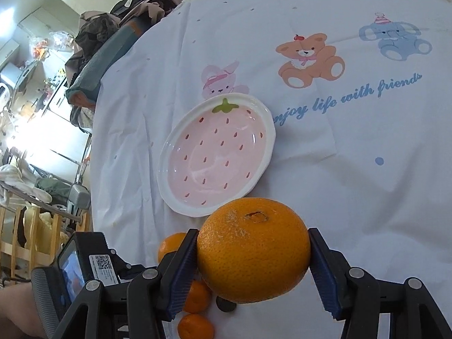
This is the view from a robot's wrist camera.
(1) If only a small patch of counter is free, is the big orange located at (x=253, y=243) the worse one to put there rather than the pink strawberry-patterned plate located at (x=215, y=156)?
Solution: No.
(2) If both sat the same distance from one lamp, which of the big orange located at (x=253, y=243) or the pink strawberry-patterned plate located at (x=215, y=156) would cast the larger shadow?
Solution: The pink strawberry-patterned plate.
